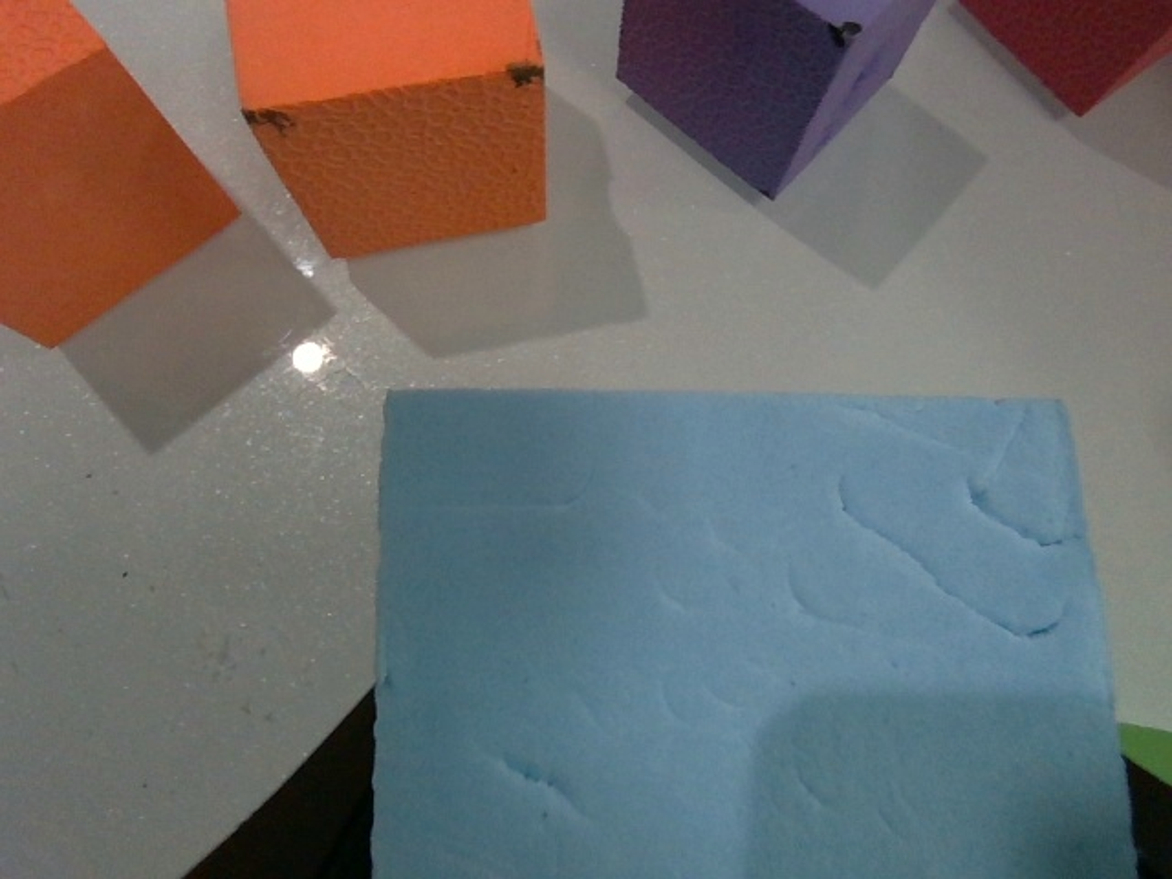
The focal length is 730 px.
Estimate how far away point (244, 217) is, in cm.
20.3
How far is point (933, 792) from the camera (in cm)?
6.1
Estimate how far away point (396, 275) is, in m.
0.201
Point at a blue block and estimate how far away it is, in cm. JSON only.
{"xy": [715, 636], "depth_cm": 6.2}
